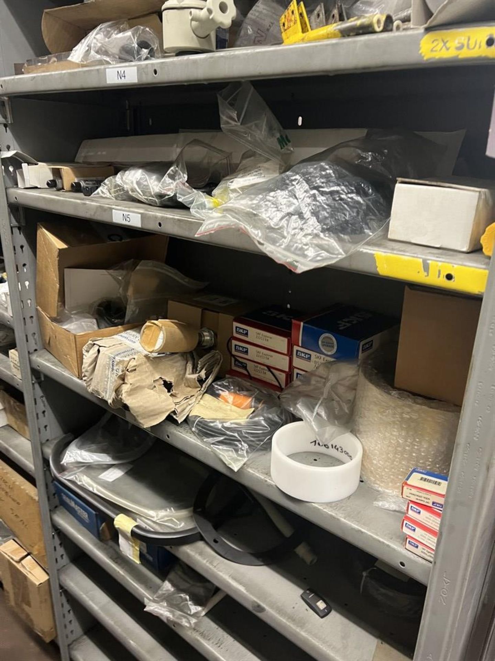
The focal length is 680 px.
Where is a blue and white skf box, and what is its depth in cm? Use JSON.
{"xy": [107, 529], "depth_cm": 154.4}
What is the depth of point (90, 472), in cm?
151.1
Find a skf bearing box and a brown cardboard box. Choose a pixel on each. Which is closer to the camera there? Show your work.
Skf bearing box: at (343, 332), depth ≈ 113.2 cm
Brown cardboard box: at (82, 255), depth ≈ 138.4 cm
Compare the depths: 113.2 < 138.4
Answer: skf bearing box
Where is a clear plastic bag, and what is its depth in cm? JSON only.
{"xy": [327, 199], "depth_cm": 92.7}
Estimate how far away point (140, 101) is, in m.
1.506
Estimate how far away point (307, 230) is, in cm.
89.8
